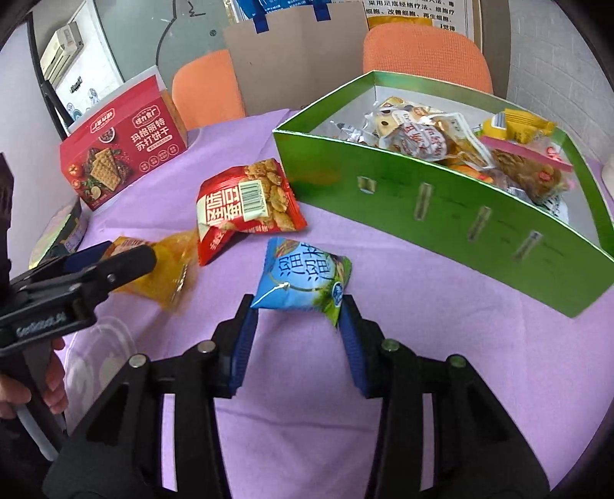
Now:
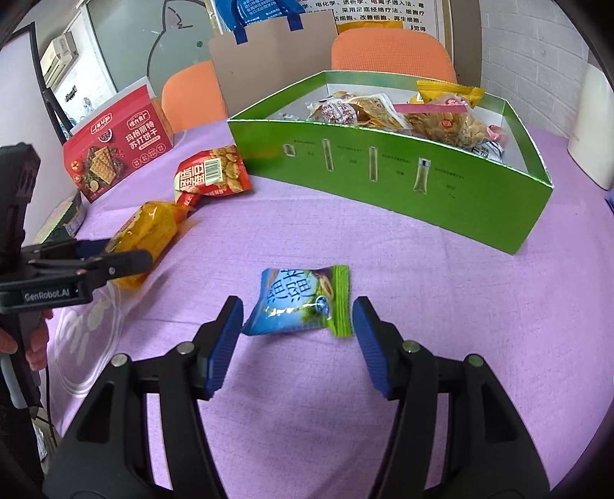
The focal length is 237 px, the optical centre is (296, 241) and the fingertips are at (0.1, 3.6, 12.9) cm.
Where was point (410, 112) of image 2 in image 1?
[500, 149]
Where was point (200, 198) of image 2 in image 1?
[235, 235]
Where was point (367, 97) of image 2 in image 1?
[443, 116]
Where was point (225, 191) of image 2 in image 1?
[270, 229]
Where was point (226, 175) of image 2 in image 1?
[272, 207]
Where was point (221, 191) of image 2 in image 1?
[265, 229]
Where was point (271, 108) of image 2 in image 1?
[320, 116]
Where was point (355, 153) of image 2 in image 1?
[460, 207]
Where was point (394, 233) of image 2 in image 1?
[481, 302]
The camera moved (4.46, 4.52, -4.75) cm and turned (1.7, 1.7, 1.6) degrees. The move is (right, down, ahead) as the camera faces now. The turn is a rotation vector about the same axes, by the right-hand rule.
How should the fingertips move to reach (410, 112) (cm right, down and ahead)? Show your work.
Same point in image 1: (500, 149)
Lens distortion: too large to triangulate
Depth ≈ 16.6 cm
Right of the camera ≈ 9.9 cm
Down from the camera ≈ -11.3 cm
From the fingertips = (right, down, depth) − fingertips = (9.9, -11.3, 16.6) − (0.1, 3.6, 12.9) = (9.8, -14.9, 3.7) cm
Is that point where the fingertips would close? no
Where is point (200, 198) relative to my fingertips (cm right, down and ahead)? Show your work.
Same point in image 1: (235, 235)
Lens distortion: small
With the camera's turn undone = (235, 235) rotated by (-1.7, -1.7, -1.6) degrees = (227, 244)
Shift in y = 244 − 198 = 46 px
Pixels from centre = 244 − 241 = 3 px
Depth = (focal length × move down − pixels from centre × move ahead) / shift = (237 × 4.52 − 3 × (-4.75)) / 46 = (1071.24 − (-14.25)) / 46 = 1085.49 / 46 = 23.6 cm
Right of the camera ≈ -10.2 cm
Down from the camera ≈ -4.6 cm
From the fingertips = (right, down, depth) − fingertips = (-10.2, -4.6, 23.6) − (0.1, 3.6, 12.9) = (-10.3, -8.2, 10.7) cm
Is that point where the fingertips would close? no
